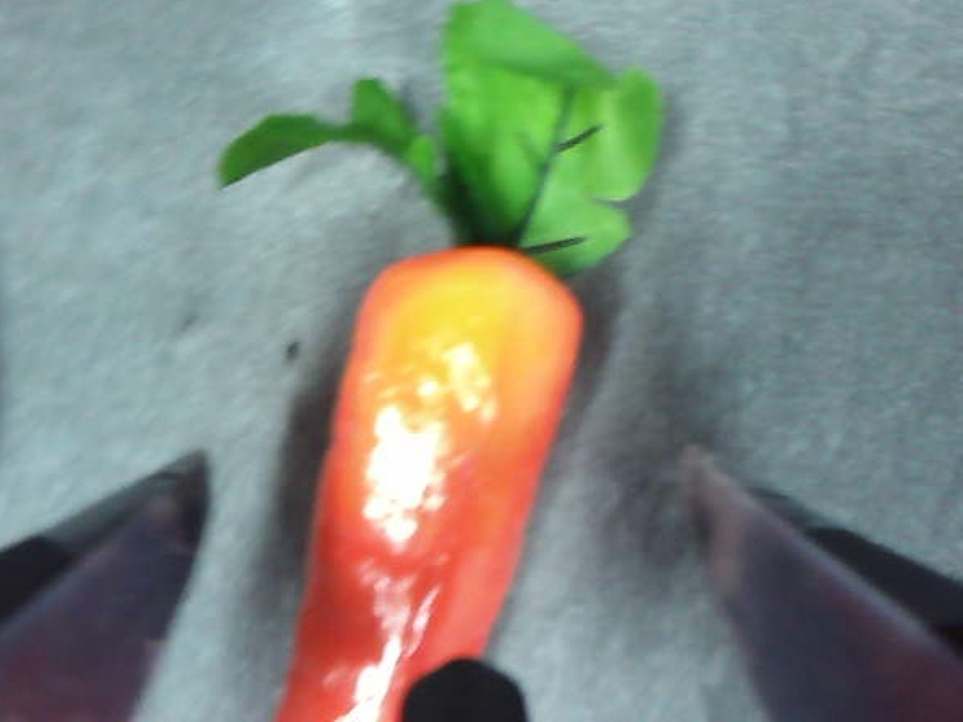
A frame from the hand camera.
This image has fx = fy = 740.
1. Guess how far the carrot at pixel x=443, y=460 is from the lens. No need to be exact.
Around 0.12 meters.
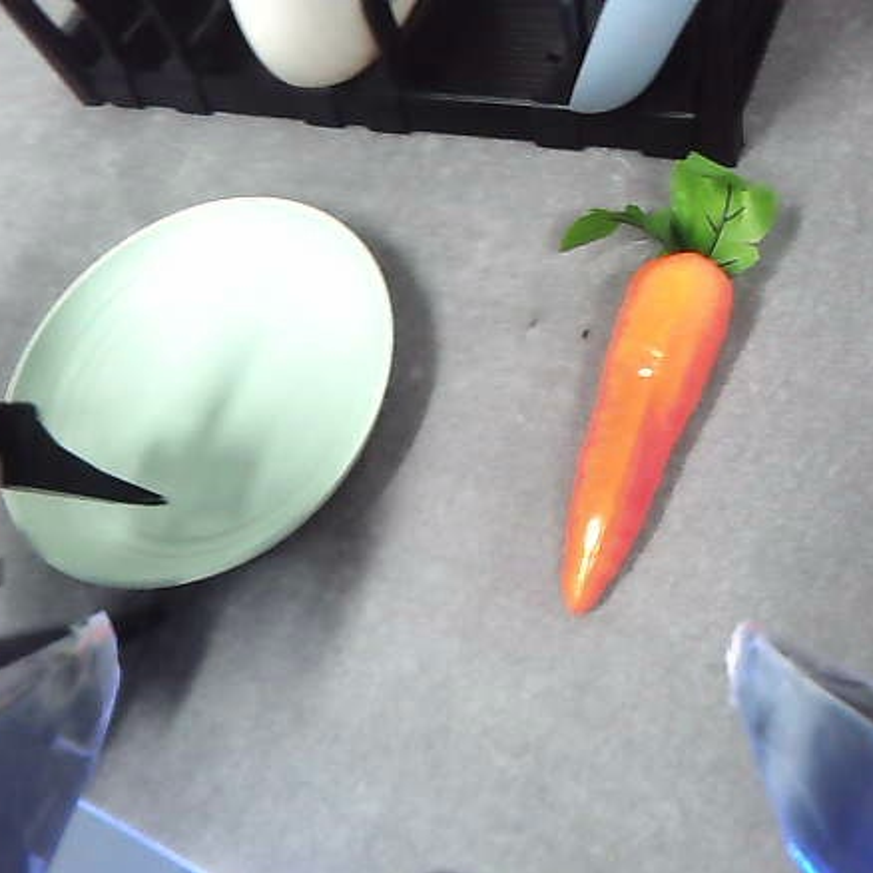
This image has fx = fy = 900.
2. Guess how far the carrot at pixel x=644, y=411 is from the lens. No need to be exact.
Around 0.33 meters.
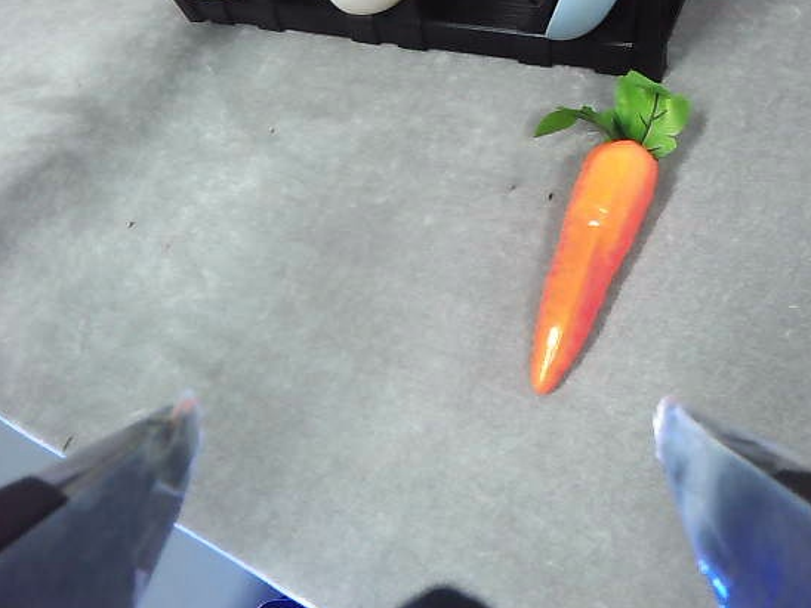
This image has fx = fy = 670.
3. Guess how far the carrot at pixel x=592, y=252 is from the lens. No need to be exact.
Around 0.34 meters.
